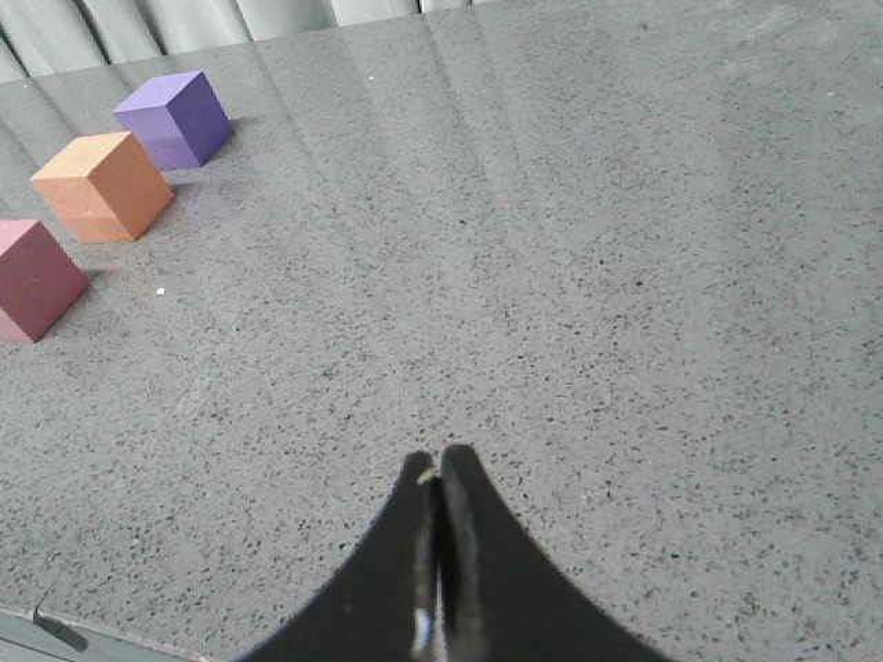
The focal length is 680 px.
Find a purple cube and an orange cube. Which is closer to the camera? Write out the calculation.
Purple cube: at (175, 116), depth ≈ 56.6 cm
Orange cube: at (102, 185), depth ≈ 50.0 cm
Comparison: 50.0 < 56.6
Closer to the camera: orange cube
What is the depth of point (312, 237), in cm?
46.3
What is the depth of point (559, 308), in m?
0.350
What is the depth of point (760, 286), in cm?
32.5
